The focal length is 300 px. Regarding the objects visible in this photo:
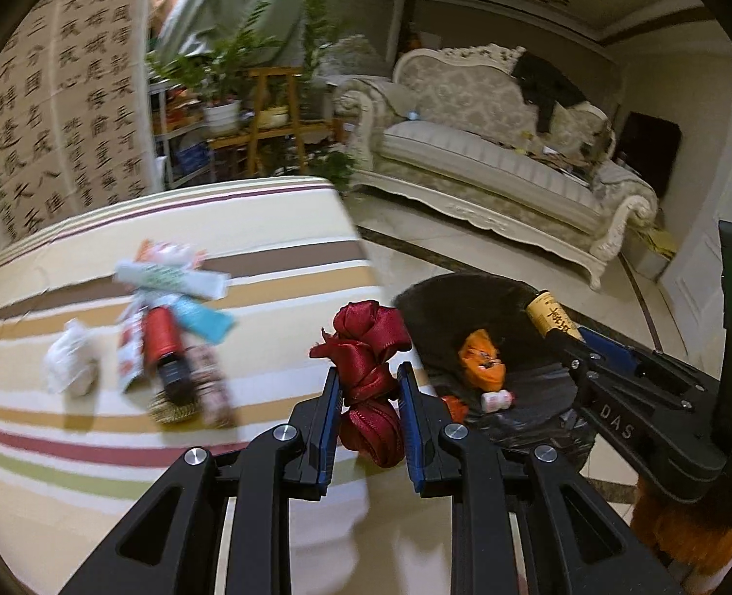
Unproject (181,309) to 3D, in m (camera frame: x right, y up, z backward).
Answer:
(-0.128, -0.008, -0.178)

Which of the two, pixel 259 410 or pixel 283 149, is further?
pixel 283 149

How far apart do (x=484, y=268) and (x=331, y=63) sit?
256.2cm

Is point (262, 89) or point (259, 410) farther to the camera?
point (262, 89)

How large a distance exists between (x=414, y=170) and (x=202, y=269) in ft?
4.743

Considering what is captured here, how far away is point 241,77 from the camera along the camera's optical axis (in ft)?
3.024

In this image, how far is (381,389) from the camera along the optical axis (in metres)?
0.106

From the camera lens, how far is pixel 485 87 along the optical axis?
58.66 inches

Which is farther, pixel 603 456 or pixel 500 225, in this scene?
pixel 500 225

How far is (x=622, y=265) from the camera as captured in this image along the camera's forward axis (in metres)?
1.686

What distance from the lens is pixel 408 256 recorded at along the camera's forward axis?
4.385 feet

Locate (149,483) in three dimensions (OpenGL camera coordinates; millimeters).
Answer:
(-113, -96, -101)

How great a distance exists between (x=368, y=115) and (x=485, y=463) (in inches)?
63.92

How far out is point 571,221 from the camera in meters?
1.205

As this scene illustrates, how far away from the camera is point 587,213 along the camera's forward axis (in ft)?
3.718

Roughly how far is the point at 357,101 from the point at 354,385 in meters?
1.612

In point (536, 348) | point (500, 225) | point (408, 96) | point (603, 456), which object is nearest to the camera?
point (536, 348)

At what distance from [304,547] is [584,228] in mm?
1656

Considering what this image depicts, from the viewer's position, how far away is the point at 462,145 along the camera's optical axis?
4.242 ft

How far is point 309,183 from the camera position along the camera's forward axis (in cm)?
35.8

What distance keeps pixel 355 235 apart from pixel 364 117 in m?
1.408

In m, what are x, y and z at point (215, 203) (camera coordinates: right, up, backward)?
(-0.175, 0.110, -0.302)

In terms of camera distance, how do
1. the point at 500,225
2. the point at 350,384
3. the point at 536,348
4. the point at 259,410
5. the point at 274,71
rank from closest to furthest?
the point at 350,384, the point at 259,410, the point at 536,348, the point at 274,71, the point at 500,225
